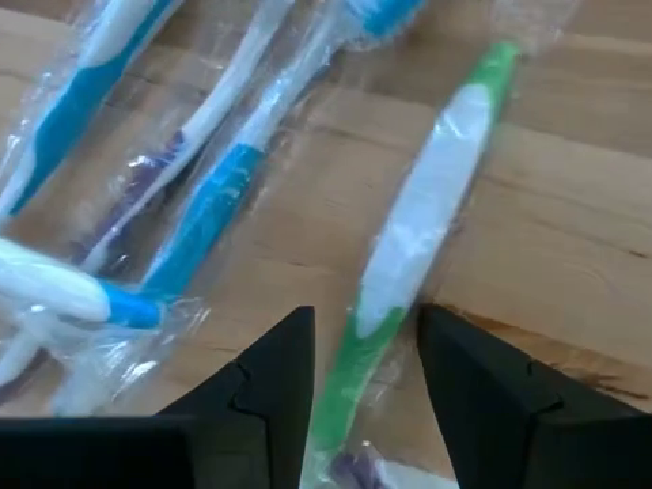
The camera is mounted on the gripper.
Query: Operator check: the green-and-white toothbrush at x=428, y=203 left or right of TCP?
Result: Right.
